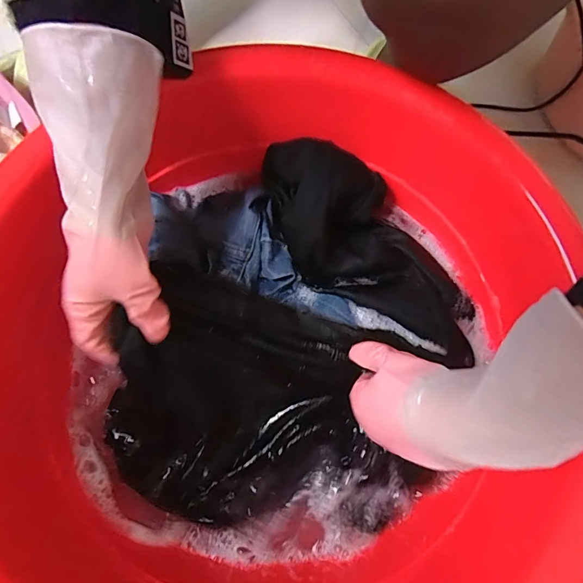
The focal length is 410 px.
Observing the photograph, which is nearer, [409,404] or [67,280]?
[409,404]

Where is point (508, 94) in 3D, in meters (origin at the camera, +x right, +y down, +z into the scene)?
(0.333, -0.303, 0.635)

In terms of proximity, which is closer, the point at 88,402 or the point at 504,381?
the point at 504,381

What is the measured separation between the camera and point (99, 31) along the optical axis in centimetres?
27.0

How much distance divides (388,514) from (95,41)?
47.2 cm

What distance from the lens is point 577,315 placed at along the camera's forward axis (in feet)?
0.733

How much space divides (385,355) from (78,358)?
31.9cm

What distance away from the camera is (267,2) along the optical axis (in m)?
0.701

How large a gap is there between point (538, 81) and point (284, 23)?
419 mm

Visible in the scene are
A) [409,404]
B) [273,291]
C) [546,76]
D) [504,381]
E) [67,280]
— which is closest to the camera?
[504,381]

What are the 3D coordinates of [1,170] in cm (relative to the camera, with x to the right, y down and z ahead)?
(-24.7, -10.3, 35.1)

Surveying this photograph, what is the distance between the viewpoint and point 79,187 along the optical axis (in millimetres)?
295

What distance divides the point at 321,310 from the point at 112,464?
256mm

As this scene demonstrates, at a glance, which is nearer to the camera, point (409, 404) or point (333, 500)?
point (409, 404)

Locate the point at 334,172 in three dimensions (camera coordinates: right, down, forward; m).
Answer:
(0.041, -0.115, 0.398)

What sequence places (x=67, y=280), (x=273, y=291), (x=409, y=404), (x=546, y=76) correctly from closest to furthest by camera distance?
(x=409, y=404), (x=67, y=280), (x=273, y=291), (x=546, y=76)

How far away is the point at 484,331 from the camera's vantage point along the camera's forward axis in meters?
0.432

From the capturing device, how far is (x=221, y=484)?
40.2 cm

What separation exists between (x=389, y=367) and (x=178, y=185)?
323mm

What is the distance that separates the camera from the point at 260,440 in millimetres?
411

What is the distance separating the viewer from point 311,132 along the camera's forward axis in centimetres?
43.3

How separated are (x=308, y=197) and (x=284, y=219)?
33mm

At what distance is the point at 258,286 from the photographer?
0.443 m
